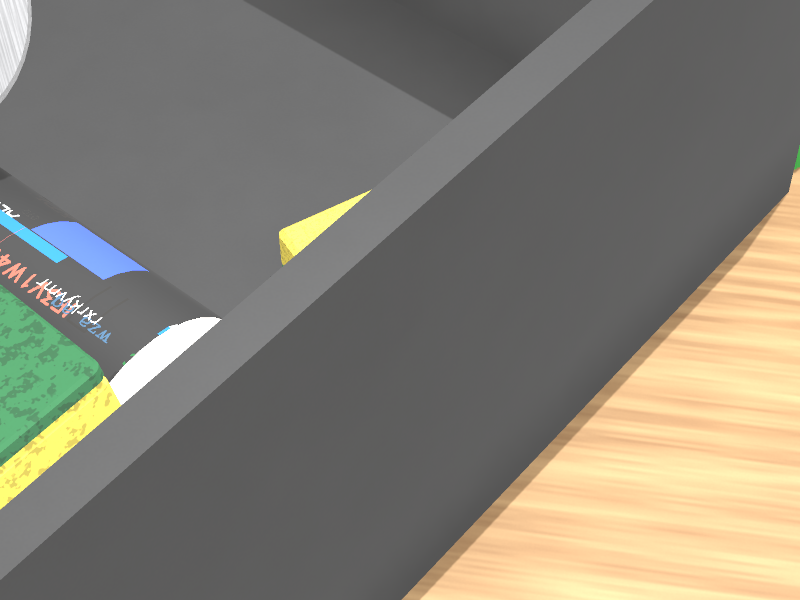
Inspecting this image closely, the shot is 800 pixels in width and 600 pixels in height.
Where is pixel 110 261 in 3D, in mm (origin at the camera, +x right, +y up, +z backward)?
(-89, 12, -527)

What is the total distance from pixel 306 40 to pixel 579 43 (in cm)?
26.8

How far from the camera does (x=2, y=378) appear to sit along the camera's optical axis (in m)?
0.451

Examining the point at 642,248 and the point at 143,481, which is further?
the point at 642,248

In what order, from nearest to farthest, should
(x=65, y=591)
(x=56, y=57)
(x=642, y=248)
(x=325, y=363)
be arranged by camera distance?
(x=65, y=591) → (x=325, y=363) → (x=642, y=248) → (x=56, y=57)

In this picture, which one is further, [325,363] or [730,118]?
[730,118]

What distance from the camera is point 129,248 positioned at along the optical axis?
2.048ft

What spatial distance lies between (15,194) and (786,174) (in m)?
0.277

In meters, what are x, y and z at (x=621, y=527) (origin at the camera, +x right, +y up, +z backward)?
(0.071, -0.073, -0.549)

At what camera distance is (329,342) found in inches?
15.96

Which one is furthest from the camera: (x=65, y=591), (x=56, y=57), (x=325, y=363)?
(x=56, y=57)

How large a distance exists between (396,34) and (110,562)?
1.206 feet

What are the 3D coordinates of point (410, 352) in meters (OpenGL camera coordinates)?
(0.003, -0.014, -0.445)

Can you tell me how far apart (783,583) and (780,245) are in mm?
142

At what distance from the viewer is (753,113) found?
56.6cm

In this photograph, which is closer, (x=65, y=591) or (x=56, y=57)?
(x=65, y=591)

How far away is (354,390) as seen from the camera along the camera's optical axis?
16.92 inches

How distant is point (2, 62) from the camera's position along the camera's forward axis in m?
0.524

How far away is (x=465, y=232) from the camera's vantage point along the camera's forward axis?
0.435 metres

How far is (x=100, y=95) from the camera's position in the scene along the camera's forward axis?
2.220 ft

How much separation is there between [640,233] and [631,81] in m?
0.078

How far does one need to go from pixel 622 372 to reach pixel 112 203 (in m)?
0.199

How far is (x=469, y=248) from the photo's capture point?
44.2cm
